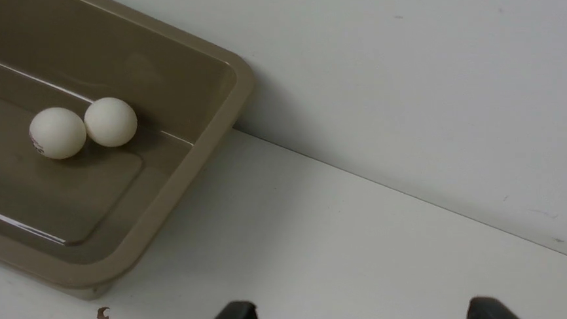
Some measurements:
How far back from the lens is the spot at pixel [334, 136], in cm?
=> about 54.1 cm
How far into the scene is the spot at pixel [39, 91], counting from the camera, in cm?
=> about 54.6 cm
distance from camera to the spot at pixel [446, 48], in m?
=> about 0.440 m
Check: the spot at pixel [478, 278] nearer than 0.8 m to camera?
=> yes
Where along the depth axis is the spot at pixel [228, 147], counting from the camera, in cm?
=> about 54.8 cm
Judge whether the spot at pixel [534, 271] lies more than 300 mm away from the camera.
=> yes
